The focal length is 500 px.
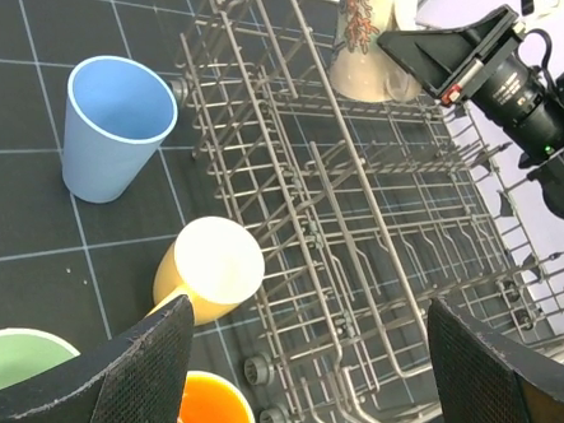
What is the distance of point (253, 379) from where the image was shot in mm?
485

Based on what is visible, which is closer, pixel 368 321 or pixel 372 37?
pixel 372 37

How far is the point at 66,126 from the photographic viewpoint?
437 mm

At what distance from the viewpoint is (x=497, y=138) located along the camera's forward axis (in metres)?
0.904

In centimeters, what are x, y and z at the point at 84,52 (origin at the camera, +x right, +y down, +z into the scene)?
(-22.2, -17.9, 59.4)

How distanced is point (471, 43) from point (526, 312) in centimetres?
46.4

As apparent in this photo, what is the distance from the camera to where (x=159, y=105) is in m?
0.462

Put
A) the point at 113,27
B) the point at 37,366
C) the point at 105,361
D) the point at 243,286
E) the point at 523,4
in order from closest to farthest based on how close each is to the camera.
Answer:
1. the point at 105,361
2. the point at 37,366
3. the point at 243,286
4. the point at 523,4
5. the point at 113,27

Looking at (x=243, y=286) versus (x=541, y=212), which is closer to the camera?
(x=243, y=286)

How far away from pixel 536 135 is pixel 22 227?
48.7cm

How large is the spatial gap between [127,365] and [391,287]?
589mm

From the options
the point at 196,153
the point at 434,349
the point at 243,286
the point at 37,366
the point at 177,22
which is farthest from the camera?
the point at 177,22

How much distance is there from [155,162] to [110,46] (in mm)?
161

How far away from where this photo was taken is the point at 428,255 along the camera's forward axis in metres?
0.717

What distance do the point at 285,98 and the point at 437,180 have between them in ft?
0.944

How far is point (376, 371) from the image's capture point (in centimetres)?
57.7

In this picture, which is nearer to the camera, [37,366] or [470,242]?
[37,366]

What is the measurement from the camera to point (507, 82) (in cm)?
45.8

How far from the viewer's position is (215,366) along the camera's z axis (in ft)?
1.601

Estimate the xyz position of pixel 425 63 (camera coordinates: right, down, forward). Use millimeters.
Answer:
(139, -143, 482)

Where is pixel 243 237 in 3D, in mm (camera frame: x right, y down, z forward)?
(-33, 24, 449)

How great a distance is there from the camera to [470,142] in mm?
920

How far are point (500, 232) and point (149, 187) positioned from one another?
1.852 ft
